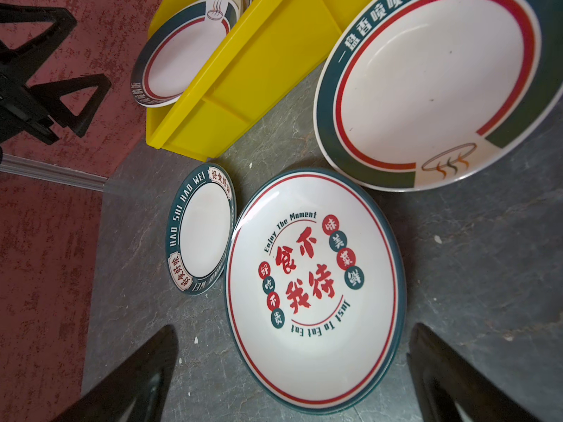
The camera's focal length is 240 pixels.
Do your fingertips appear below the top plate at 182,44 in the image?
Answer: yes
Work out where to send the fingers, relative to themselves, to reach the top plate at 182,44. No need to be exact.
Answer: left by 16cm, up by 13cm, forward by 35cm
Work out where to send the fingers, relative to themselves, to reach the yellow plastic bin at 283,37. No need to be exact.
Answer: left by 1cm, up by 12cm, forward by 21cm
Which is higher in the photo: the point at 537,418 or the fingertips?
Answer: the fingertips
